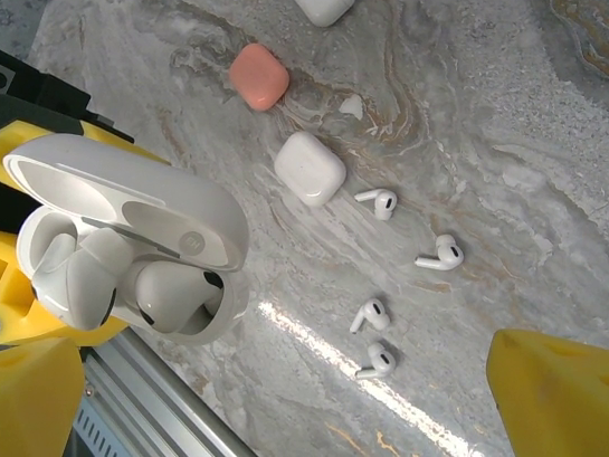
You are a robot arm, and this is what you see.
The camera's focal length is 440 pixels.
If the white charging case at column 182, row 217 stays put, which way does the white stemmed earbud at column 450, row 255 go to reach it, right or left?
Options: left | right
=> left
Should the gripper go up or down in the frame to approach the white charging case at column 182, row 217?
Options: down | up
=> up
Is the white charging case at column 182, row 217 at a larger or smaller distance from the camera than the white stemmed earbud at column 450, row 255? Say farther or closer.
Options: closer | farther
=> closer
